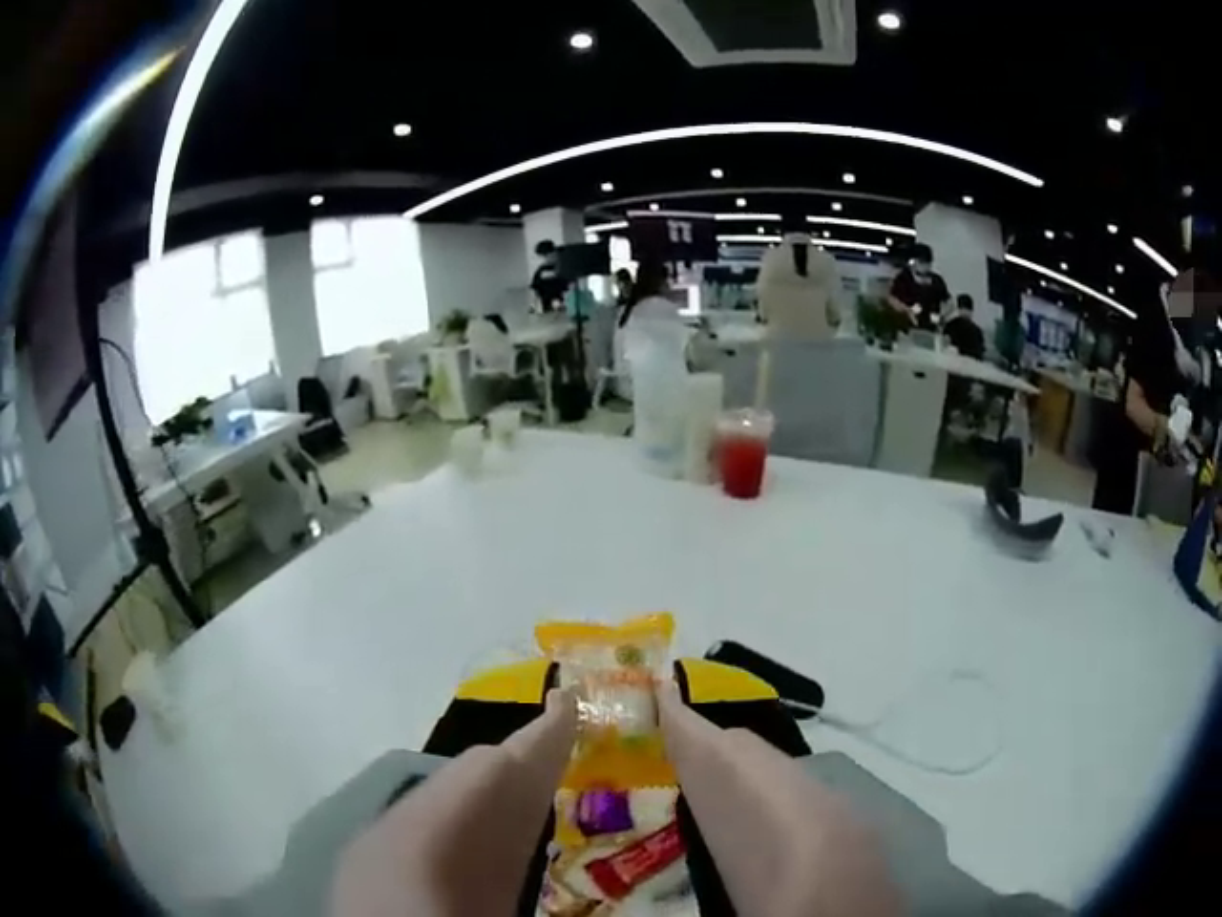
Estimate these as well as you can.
Between the yellow-orange snack packet @ (613, 667) and the red drink cup @ (745, 430), how far is it? 50.6 cm
Give your best guess for how wide the red drink cup @ (745, 430) is. 7.6 cm
how big is the red drink cup @ (745, 430) lengthwise 13.5 cm
